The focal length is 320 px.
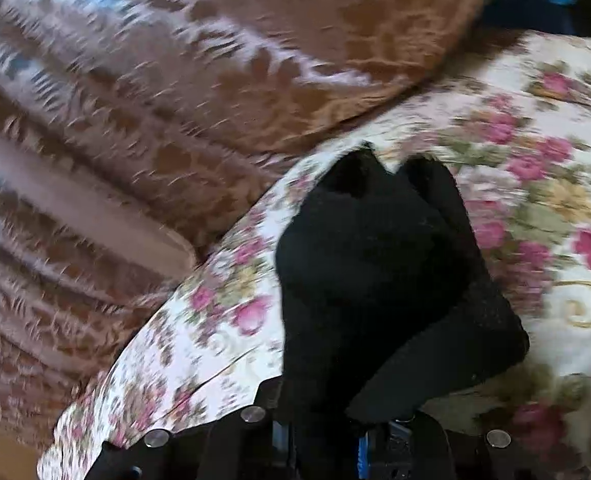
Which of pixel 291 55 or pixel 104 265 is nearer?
pixel 291 55

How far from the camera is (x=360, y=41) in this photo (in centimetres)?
34.1

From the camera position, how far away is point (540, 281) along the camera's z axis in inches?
6.31

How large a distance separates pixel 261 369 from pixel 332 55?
1.315 feet

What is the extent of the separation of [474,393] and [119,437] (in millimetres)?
541

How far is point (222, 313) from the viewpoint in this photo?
0.407 m

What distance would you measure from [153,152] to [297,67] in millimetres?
253

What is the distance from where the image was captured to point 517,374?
13.6 centimetres

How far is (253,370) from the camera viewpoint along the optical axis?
0.303 metres

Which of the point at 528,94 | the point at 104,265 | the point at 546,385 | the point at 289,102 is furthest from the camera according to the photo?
the point at 104,265

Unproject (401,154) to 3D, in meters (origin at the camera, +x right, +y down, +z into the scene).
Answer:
(0.125, -0.104, 0.353)

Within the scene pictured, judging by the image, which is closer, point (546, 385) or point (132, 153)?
point (546, 385)

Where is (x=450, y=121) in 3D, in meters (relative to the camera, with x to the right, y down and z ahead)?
(0.182, -0.149, 0.331)

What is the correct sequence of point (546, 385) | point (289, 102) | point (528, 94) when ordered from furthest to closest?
point (289, 102)
point (528, 94)
point (546, 385)

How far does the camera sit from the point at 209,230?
58.1cm

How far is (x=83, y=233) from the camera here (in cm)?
46.2

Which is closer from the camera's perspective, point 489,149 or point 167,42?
point 489,149

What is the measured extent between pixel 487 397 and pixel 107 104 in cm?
56.4

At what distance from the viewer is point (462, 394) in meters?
0.155

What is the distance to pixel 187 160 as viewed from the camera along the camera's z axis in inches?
19.00

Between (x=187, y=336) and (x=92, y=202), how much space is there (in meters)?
0.263

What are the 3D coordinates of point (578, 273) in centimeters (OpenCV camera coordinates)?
(17.9, 1.6, 14.0)

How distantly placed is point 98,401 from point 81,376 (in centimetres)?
15.2
